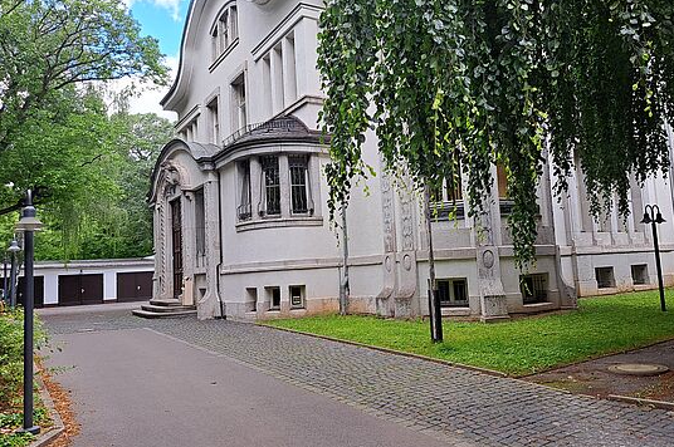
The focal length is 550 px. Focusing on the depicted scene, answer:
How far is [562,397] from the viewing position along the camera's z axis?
21.6 ft

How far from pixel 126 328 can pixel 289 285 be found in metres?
5.53

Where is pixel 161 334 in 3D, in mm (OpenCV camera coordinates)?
(-4876, 3097, 15562)

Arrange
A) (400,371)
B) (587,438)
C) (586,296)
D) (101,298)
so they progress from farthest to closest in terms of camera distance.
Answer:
(101,298) → (586,296) → (400,371) → (587,438)

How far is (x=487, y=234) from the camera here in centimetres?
1379

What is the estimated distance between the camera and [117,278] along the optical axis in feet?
130

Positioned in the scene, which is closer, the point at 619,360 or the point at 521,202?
the point at 521,202

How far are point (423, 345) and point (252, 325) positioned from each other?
293 inches

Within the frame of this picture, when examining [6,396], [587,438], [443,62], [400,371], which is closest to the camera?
[443,62]

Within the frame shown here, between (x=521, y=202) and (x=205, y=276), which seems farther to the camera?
(x=205, y=276)

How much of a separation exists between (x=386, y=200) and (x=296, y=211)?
139 inches

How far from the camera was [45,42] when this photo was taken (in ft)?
65.6

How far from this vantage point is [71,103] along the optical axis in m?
21.6

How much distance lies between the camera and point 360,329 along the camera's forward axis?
1342 centimetres

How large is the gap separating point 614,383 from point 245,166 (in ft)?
46.2

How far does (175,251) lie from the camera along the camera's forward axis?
24.1 metres

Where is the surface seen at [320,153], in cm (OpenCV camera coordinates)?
(-55, -228, 1812)

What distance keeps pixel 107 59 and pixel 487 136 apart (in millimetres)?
20490

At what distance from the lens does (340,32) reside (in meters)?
4.85

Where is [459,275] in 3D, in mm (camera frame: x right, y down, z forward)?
(3121, 1327, 14034)

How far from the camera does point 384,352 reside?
10330 millimetres

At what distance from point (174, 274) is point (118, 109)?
7.57m

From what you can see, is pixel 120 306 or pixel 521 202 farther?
pixel 120 306
